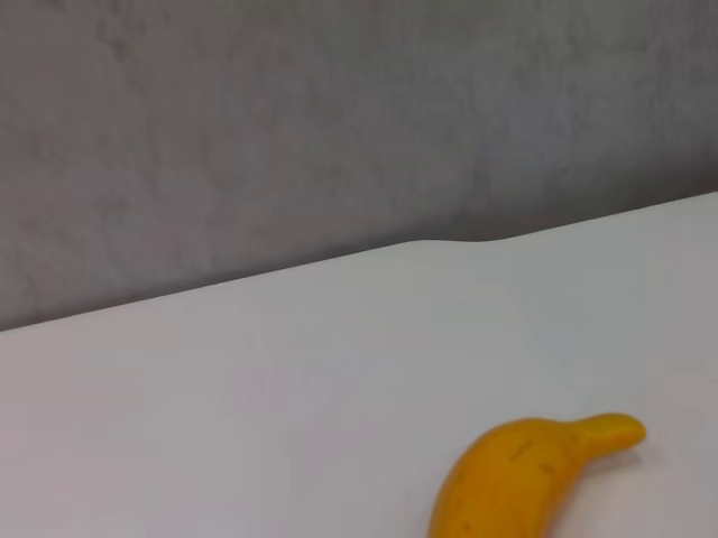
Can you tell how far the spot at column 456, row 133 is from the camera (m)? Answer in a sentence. The z-distance from the camera to the spot at column 456, row 133 is 0.411 metres.
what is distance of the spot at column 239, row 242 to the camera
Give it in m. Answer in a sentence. Measured from the camera, the spot at column 239, row 242 is 0.416 metres away.
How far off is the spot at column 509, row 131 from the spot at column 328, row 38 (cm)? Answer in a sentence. The estimated distance from the spot at column 509, row 131 to the spot at column 328, row 38 is 12.4 centimetres.
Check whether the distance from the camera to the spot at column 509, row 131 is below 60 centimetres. Yes
